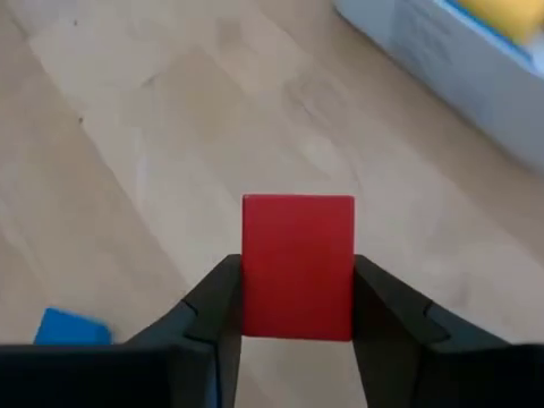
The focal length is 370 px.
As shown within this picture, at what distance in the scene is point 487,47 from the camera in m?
0.16

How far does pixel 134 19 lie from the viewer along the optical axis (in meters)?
0.26

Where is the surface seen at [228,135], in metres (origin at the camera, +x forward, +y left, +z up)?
(0.218, 0.026, 0.041)

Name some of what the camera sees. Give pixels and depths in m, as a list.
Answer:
- red block [298,266]: 0.096 m

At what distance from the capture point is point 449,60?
7.15 inches

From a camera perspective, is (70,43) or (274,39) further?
(70,43)

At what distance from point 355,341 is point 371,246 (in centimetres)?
9.9

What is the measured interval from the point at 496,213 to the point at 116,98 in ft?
0.76

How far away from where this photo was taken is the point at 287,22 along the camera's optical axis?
239mm

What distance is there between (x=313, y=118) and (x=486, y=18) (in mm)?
99

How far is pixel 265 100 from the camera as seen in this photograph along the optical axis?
22.3 cm

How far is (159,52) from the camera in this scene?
244 millimetres

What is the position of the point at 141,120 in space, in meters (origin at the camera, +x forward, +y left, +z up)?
(0.229, 0.083, 0.053)

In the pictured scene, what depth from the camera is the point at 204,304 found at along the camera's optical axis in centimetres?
7.3

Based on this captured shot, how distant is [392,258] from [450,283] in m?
0.03

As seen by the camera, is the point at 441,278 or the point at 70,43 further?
the point at 70,43

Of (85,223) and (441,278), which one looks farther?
(85,223)

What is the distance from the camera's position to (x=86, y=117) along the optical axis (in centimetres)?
23.6
